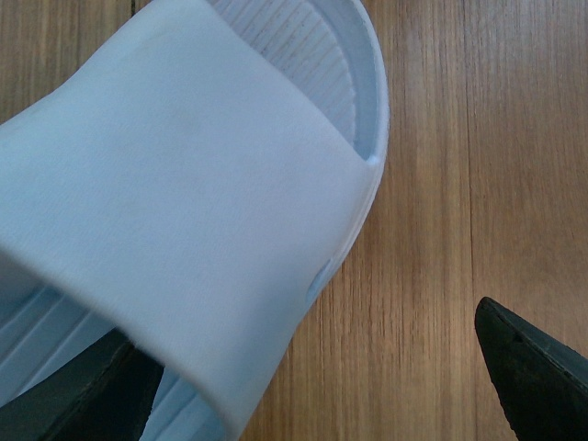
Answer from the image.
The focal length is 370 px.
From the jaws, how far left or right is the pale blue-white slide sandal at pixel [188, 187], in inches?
Probably 1.2 inches left.
